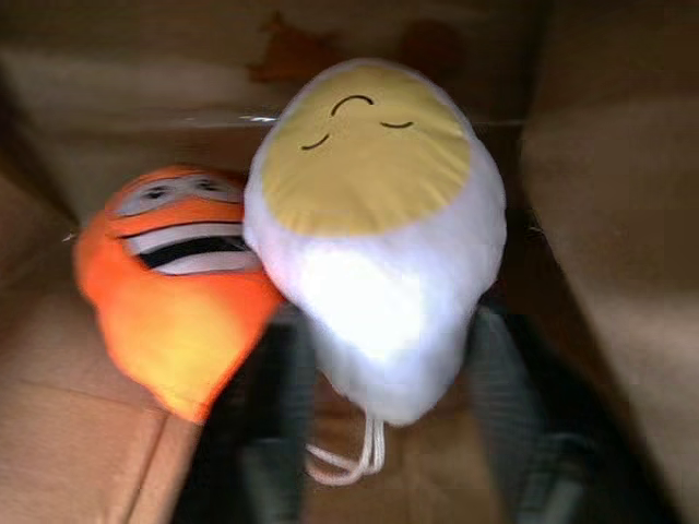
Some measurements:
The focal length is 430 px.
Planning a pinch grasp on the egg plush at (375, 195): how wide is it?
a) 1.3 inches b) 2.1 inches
b
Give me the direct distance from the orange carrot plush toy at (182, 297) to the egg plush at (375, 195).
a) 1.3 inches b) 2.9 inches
b
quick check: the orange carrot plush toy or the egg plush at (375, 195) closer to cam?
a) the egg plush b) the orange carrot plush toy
a
